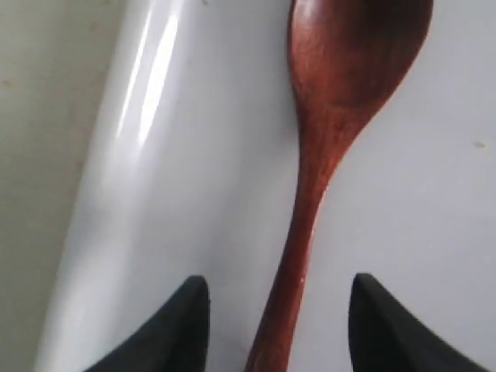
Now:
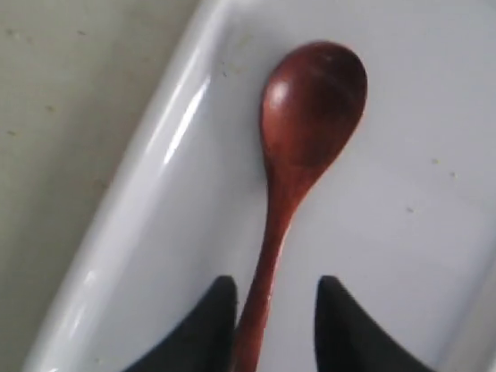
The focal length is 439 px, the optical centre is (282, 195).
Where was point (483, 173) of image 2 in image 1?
out of view
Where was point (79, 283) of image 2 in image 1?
[77, 277]
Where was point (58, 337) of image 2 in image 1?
[62, 343]
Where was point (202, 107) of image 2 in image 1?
[193, 46]
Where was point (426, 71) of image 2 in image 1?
out of view
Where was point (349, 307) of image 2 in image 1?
on the gripper
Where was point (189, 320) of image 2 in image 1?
on the gripper
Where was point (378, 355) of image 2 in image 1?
on the gripper
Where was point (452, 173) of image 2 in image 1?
out of view
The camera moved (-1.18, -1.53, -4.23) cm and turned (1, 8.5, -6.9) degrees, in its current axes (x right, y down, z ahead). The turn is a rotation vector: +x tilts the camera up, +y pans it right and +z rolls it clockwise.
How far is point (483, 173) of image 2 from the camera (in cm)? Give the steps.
In image 1: out of view, so can't triangulate
Estimated depth ≈ 21.7 cm
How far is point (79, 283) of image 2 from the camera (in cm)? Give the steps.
In image 1: (77, 277)
Lens distortion: small
With the camera's turn undone = (77, 277) rotated by (-1, -8.5, 6.9) degrees = (-20, 261)
Parallax in x = -20 - 79 = -99 px
Pixels from centre = -20 - 282 = -302 px
Depth = (focal length · move right - pixels from centre · move ahead) / parallax = (439 · (-1.18) - (-302) · (-4.23)) / (-99) = (-518.02 - 1277.46) / (-99) = -1795.48 / (-99) = 18.1 cm
